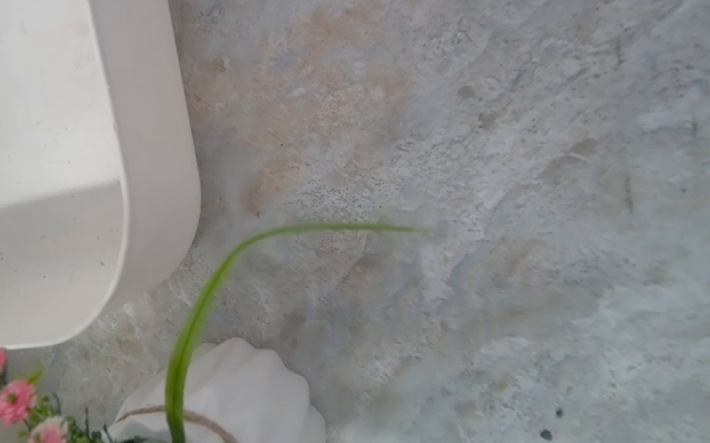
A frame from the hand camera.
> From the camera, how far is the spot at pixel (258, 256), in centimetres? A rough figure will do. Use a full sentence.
The z-distance from the camera to the spot at pixel (258, 256) is 21 centimetres.
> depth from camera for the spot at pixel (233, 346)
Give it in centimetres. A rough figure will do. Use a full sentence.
Along the camera's viewing axis, the spot at pixel (233, 346) is 20 centimetres out.
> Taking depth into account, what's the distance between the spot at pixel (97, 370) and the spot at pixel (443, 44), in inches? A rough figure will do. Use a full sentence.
The spot at pixel (97, 370) and the spot at pixel (443, 44) are 9 inches apart.
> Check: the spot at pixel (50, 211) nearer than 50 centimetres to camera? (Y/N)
Y
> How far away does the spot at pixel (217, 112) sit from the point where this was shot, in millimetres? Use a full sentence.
Looking through the camera, the spot at pixel (217, 112) is about 204 millimetres away.
